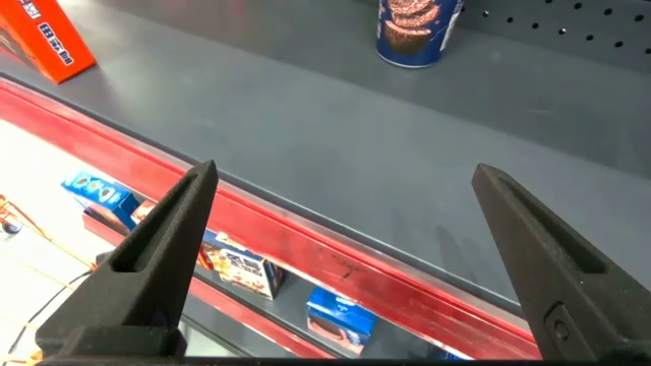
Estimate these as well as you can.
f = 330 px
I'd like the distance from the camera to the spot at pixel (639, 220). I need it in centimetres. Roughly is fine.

22

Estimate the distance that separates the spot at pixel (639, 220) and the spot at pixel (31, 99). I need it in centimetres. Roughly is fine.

50

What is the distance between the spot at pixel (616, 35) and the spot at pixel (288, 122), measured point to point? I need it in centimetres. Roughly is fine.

35

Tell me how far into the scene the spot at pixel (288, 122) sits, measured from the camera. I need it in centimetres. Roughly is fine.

27

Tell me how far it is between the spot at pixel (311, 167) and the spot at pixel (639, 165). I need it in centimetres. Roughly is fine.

25

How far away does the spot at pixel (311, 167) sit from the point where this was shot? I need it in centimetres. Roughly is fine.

24

